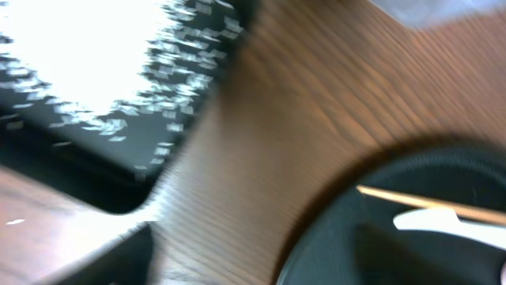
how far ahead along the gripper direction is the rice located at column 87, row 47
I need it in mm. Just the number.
127
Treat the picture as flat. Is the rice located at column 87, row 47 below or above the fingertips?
above
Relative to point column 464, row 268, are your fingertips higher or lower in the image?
higher
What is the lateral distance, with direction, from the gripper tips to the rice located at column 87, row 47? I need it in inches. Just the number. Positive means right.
-4.8
